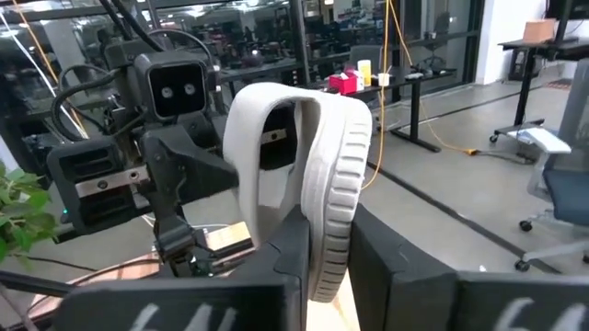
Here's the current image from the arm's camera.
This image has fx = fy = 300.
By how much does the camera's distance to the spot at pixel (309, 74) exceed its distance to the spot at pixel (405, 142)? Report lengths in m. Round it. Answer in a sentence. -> The spot at pixel (309, 74) is farther from the camera than the spot at pixel (405, 142) by 0.6 metres.
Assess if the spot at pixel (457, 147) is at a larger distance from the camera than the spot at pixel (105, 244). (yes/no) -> yes
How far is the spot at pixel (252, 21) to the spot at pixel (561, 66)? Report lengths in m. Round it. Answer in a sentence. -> The segment joining the spot at pixel (252, 21) and the spot at pixel (561, 66) has a length of 4.8 metres.
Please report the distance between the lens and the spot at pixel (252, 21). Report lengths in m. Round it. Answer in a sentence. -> The spot at pixel (252, 21) has a depth from the camera of 3.9 metres.
